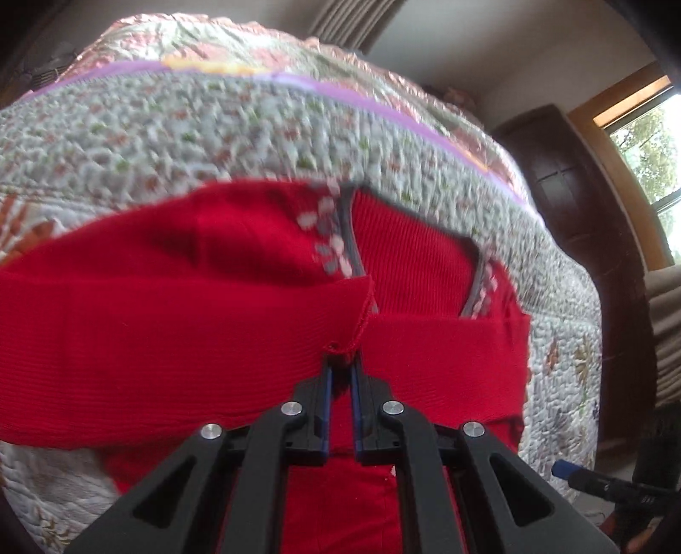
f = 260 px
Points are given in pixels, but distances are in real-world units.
Q1. Distance from the spot at x=394, y=83 to the spot at x=166, y=283?
A1. 1150 millimetres.

Q2. The red sweater at x=170, y=307 further away than the spot at x=282, y=239?
A2. No.

Q3. What's the range from the camera to the spot at x=372, y=122?
A3. 219 millimetres.

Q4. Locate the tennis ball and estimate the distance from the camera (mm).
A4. Not found.

